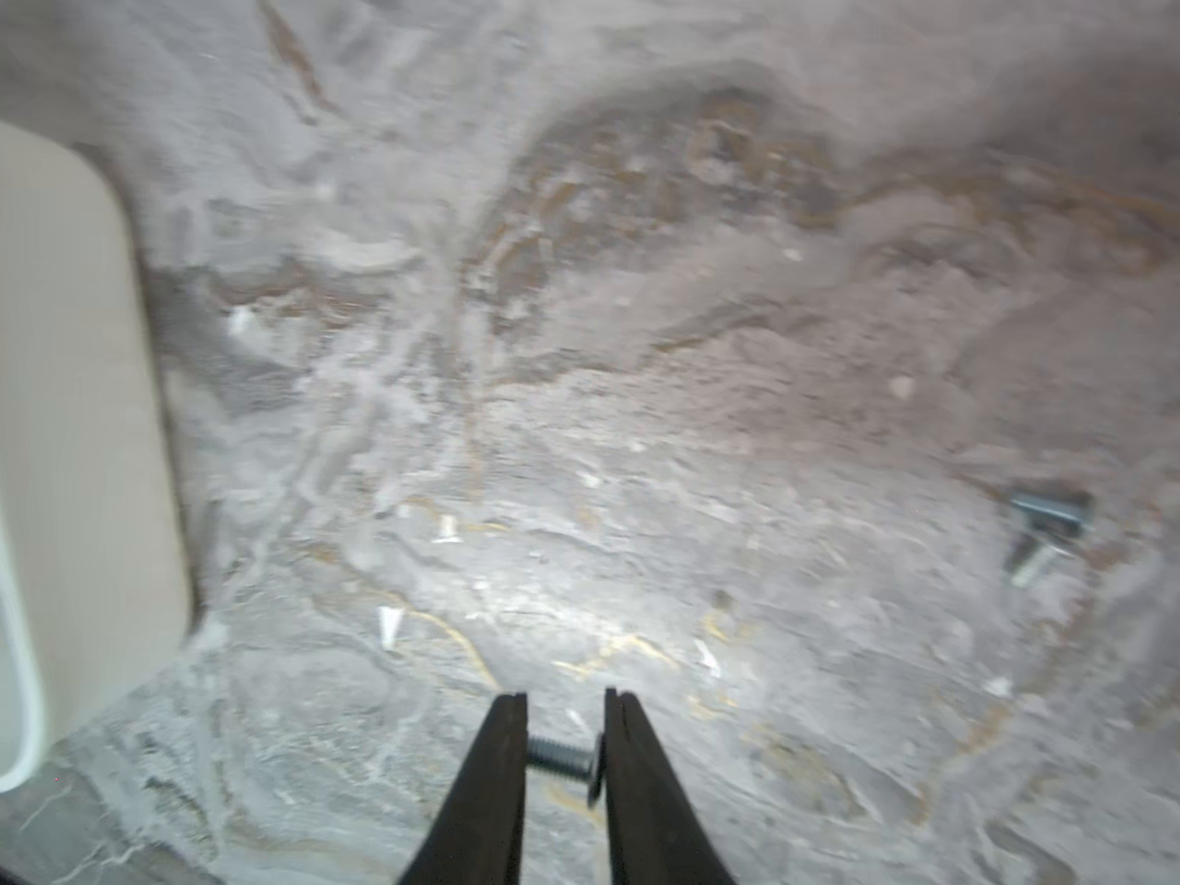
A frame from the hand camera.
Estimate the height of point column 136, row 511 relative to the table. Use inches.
Roughly 0.9 inches
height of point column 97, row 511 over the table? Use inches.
Roughly 1.5 inches
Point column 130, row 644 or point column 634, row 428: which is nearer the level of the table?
Point column 634, row 428
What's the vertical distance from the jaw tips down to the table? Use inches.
Roughly 3.0 inches
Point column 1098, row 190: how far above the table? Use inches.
Roughly 0.0 inches
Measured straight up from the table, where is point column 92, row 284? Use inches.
Roughly 1.0 inches
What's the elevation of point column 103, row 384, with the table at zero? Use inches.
Roughly 1.1 inches
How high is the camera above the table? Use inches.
Roughly 6.3 inches
